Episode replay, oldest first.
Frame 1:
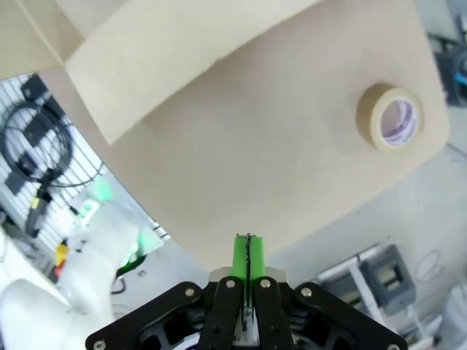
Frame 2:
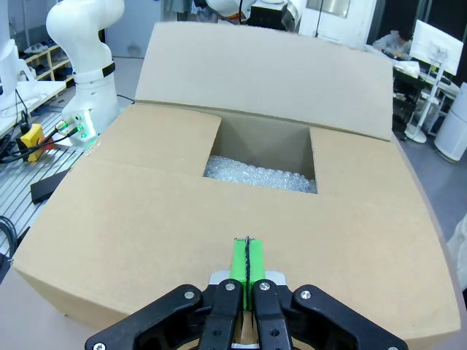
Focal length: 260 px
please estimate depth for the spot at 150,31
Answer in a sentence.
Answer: The camera is separated from the spot at 150,31 by 3077 millimeters.
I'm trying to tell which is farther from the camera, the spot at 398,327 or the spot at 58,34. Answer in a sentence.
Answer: Between the spot at 398,327 and the spot at 58,34, the object deeper in the scene is the spot at 58,34.
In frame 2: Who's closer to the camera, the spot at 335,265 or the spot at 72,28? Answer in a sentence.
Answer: Depth-wise, of the spot at 335,265 and the spot at 72,28, the nearer is the spot at 335,265.
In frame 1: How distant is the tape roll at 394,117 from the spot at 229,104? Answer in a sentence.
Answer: The spot at 229,104 and the tape roll at 394,117 sit about 287 millimeters from each other.
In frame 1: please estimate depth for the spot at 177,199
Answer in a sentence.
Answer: The spot at 177,199 sits 448 millimeters from the camera.
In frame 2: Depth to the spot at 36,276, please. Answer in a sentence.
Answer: The depth of the spot at 36,276 is 133 millimeters.
